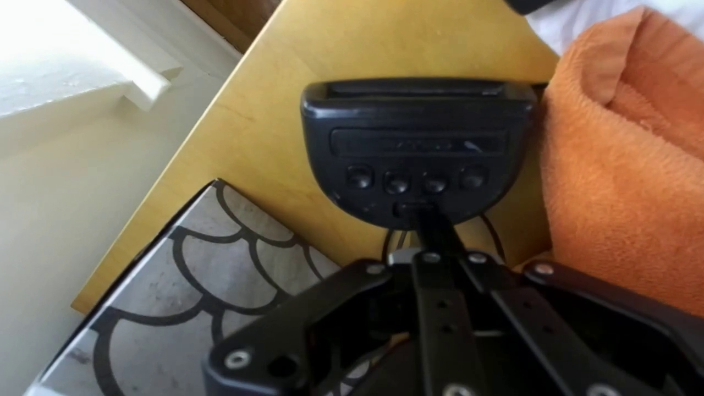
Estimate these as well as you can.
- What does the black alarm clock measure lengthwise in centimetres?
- About 8.5 centimeters
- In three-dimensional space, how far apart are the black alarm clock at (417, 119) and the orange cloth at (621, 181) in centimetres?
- About 8.1 centimeters
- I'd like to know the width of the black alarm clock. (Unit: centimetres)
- About 5.3 centimeters
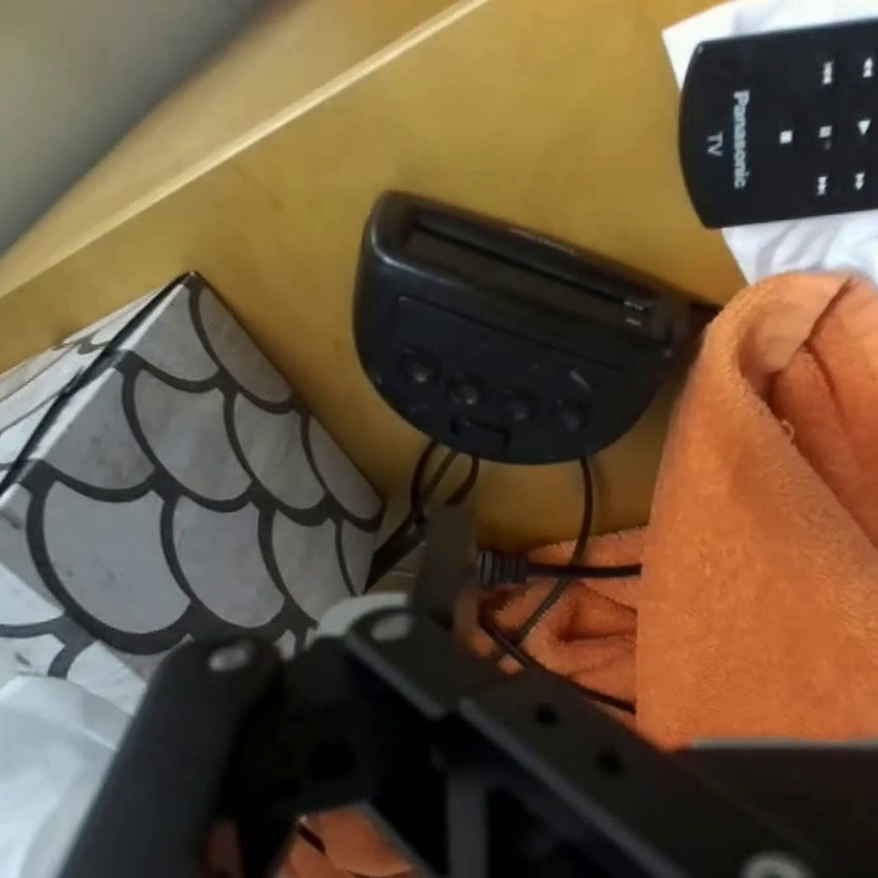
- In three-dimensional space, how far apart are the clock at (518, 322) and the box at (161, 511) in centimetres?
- About 10.8 centimeters
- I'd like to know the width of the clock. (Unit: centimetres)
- About 9.3 centimeters
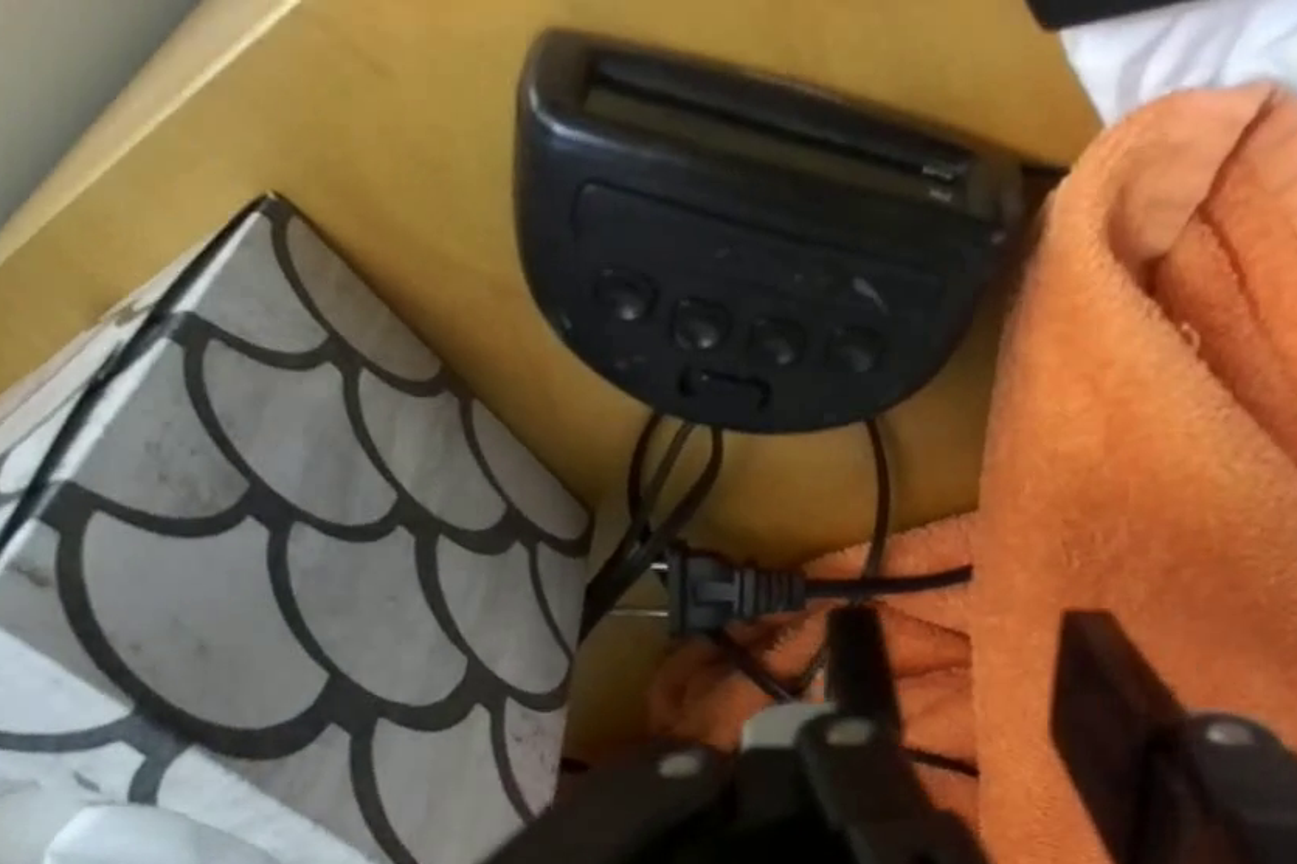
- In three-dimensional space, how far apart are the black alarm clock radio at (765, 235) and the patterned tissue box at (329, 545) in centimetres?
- About 10.0 centimeters
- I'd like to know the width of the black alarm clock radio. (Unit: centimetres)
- About 9.0 centimeters
